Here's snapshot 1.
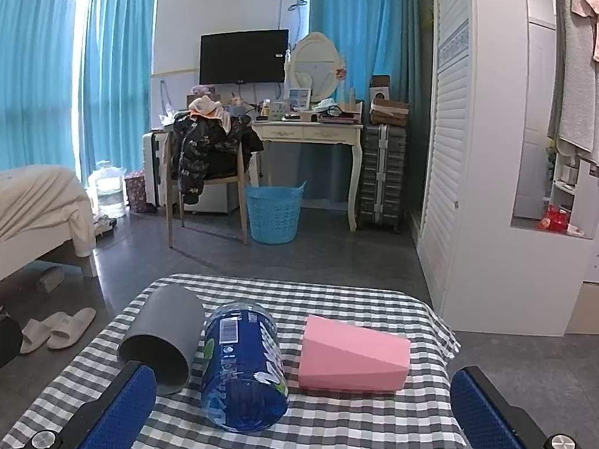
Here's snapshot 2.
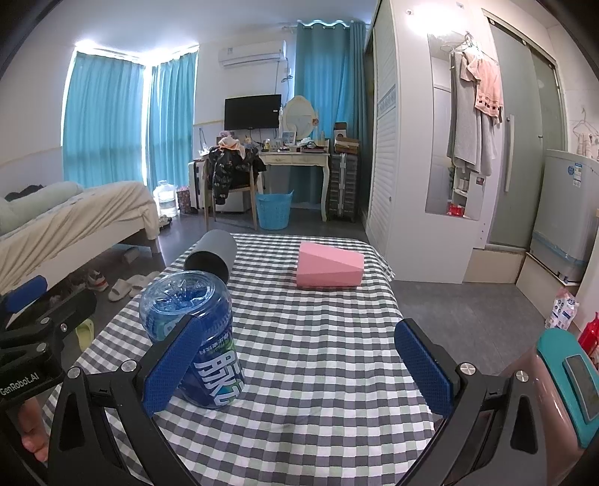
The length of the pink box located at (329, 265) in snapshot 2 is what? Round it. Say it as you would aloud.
four inches
